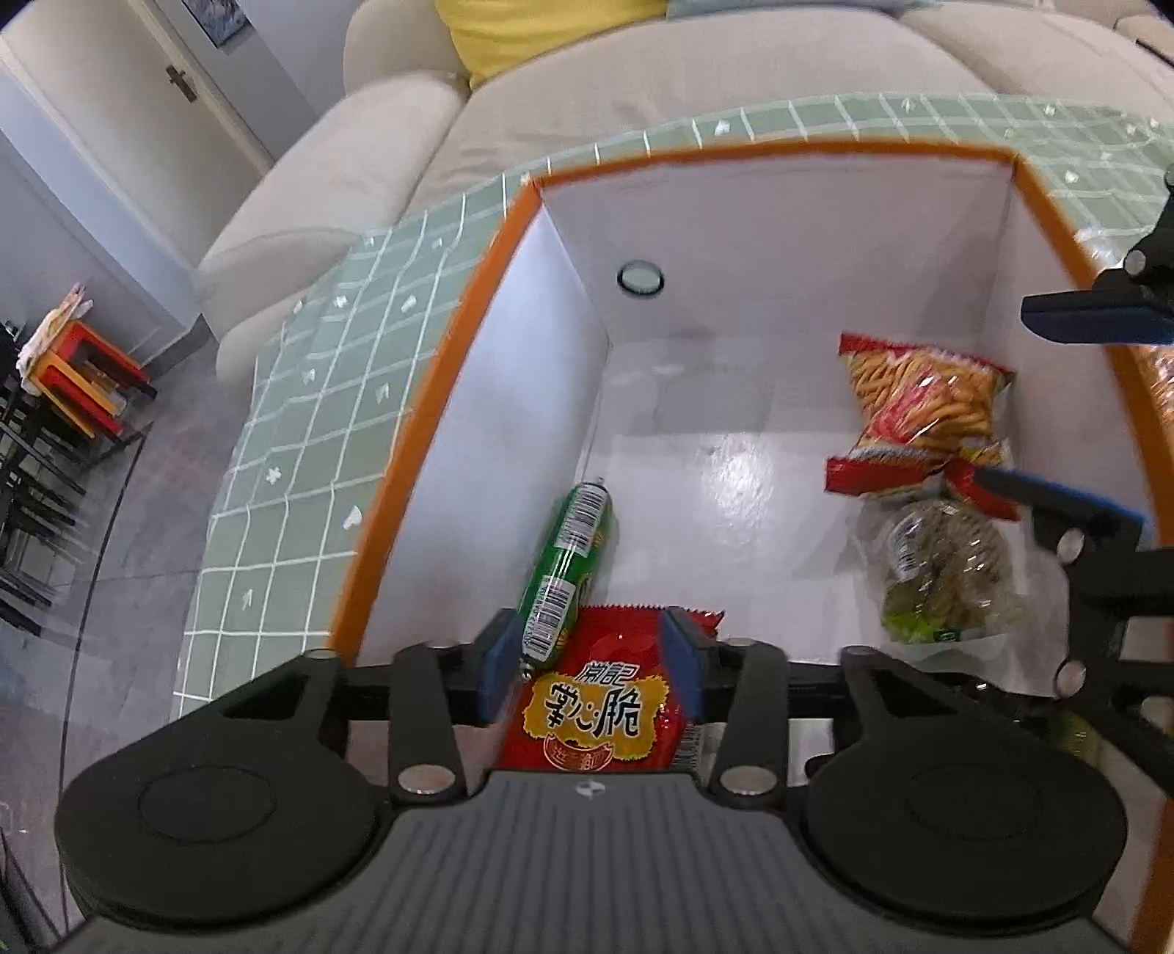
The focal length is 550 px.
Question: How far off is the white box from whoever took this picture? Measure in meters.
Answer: Measured from the camera, the white box is 0.170 meters away.

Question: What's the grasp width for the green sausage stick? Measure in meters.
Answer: The true width of the green sausage stick is 0.022 meters.

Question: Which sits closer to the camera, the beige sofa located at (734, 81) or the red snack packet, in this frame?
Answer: Between the beige sofa and the red snack packet, the one that comes first in depth is the red snack packet.

